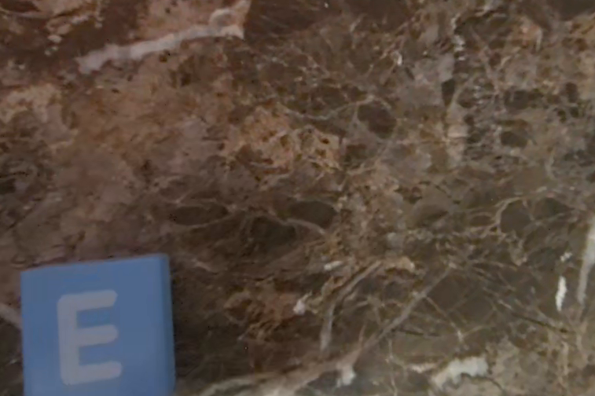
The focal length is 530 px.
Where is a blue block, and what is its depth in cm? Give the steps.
Position in the image: (100, 352)
Opposite edges: (23, 343), (172, 333)
Apparent size = sqrt((172 - 23)^2 + (343 - 333)^2) = 149 px
Real size ≈ 3.1 cm
Depth = focal length * real size / apparent size = 530 * 3.1 / 149 = 11.0 cm
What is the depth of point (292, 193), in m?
0.140
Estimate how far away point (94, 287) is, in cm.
11.6
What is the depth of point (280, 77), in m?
0.143
